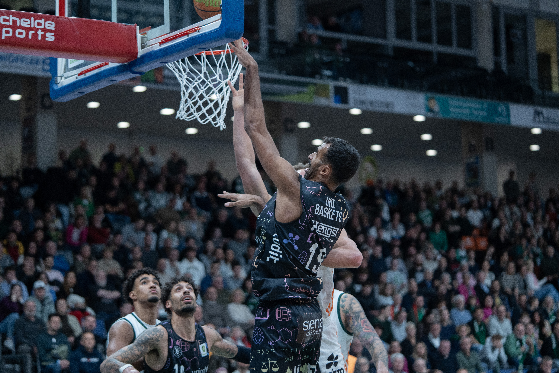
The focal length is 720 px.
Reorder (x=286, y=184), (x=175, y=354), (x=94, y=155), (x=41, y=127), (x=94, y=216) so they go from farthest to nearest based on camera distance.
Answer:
(x=94, y=155)
(x=41, y=127)
(x=94, y=216)
(x=175, y=354)
(x=286, y=184)

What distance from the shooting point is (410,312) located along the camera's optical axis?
47.1ft

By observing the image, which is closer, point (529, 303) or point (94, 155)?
point (529, 303)

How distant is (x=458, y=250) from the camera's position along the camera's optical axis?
1791 centimetres

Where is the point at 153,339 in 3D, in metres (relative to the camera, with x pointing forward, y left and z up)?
(5.61, 0.98, -1.19)

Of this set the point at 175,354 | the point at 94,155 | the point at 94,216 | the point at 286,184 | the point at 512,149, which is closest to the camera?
the point at 286,184

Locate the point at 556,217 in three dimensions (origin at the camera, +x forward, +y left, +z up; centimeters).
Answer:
(2186, -839, -94)

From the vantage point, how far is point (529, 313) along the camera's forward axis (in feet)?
54.2

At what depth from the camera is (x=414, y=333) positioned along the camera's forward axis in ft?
43.7

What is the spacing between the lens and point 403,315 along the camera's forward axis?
44.8 feet

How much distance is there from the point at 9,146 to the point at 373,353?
57.6 ft

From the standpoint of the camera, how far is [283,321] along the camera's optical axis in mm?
3982

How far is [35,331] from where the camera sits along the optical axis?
410 inches

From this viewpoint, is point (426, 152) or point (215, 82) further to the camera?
point (426, 152)

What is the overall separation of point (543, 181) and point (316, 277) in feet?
85.2

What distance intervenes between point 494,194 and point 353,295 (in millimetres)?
10293

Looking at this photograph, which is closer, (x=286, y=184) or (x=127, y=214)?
(x=286, y=184)

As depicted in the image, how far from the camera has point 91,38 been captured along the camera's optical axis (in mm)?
5285

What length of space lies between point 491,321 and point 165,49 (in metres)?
12.0

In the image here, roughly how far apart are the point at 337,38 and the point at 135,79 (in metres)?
7.81

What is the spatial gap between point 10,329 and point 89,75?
6.23m

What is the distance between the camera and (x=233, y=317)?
1248 cm

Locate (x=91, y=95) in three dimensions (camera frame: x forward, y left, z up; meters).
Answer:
(18.25, 4.76, 2.30)
